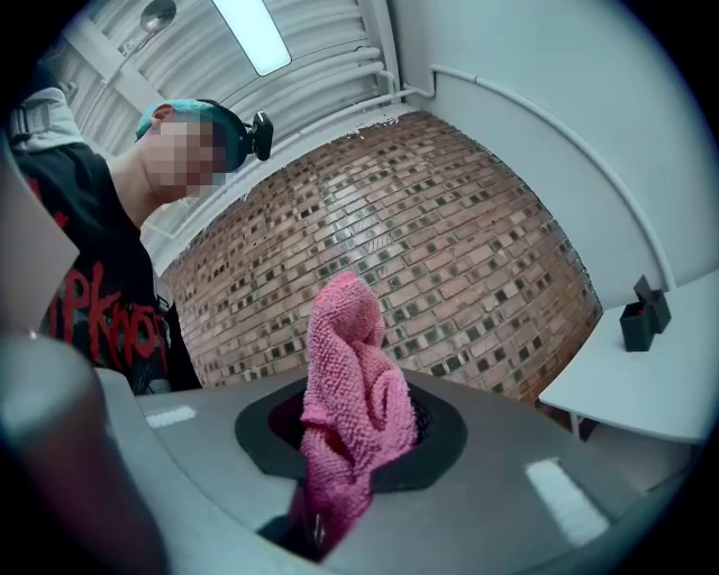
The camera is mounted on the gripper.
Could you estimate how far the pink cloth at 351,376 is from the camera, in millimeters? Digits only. 69
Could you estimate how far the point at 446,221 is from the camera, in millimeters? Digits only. 678
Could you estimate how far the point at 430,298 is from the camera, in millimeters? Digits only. 613
